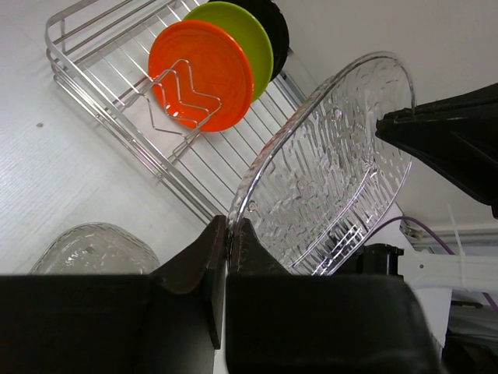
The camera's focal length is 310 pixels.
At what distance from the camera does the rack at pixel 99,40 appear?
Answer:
~417 mm.
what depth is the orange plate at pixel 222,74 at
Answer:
~400 mm.
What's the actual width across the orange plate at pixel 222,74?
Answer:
~149 mm.
